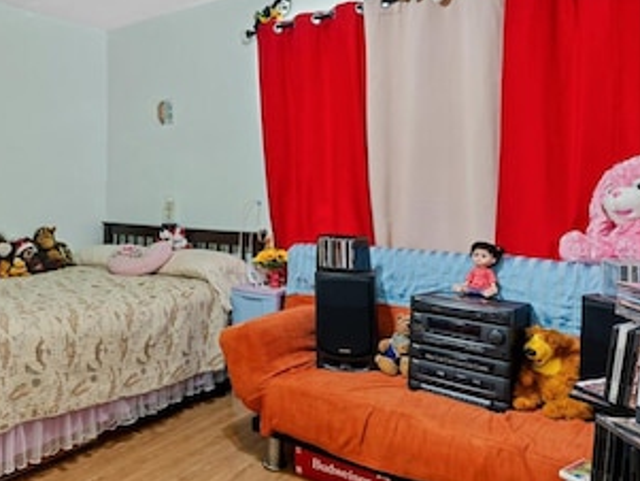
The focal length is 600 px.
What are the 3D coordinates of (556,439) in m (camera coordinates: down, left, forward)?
(0.60, -0.69, 2.09)

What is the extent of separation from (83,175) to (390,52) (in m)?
2.38

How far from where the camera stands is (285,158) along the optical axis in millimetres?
3327

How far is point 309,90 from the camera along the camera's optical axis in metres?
3.18

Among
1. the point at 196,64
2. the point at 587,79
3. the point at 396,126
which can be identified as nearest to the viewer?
the point at 587,79

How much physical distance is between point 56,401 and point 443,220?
73.6 inches

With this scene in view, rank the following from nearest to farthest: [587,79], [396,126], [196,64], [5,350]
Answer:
[5,350] < [587,79] < [396,126] < [196,64]

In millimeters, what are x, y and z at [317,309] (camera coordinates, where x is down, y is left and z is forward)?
(291, 33, 2695)

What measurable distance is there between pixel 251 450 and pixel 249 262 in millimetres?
1107

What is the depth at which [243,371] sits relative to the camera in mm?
2519

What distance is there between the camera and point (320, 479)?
247 cm

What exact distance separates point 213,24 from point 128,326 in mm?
2023

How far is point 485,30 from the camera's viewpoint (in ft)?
8.93

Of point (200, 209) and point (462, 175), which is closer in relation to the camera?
point (462, 175)

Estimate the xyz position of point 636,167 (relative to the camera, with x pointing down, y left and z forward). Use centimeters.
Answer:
(-27, -107, 239)

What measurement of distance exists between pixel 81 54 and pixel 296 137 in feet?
6.26

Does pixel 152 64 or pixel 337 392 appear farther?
pixel 152 64

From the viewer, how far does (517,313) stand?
2.43 meters

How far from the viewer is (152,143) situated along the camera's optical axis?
13.2ft

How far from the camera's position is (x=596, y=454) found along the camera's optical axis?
5.75 feet

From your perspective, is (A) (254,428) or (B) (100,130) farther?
(B) (100,130)

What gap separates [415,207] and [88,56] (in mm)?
2651

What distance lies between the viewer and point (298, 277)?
3.07 m
